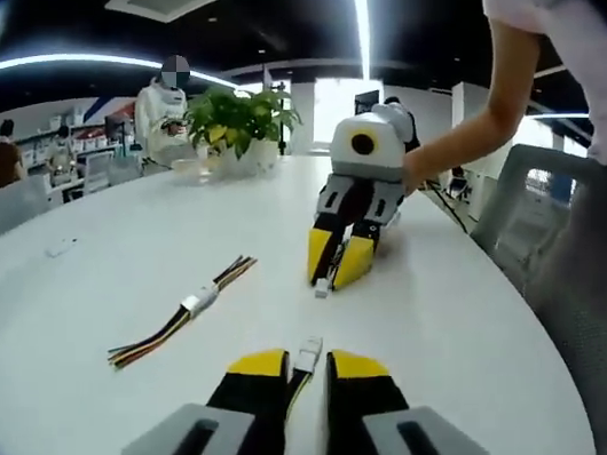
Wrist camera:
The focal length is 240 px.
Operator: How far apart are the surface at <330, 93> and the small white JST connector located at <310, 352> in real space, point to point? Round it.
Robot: 589 cm
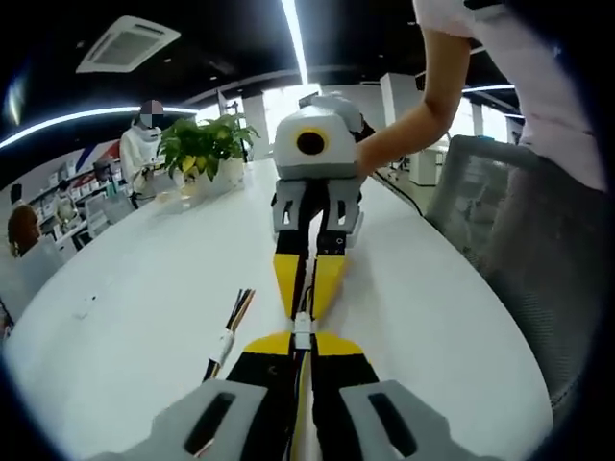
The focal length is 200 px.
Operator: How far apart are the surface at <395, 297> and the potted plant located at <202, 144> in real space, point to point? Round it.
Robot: 67 cm
